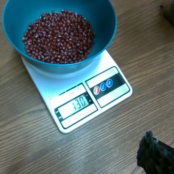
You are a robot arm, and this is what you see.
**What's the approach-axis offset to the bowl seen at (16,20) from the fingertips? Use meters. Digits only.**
0.205

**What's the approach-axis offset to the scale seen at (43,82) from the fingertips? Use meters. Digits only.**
0.179

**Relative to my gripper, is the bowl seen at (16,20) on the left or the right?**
left

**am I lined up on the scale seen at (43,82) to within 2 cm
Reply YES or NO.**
NO.

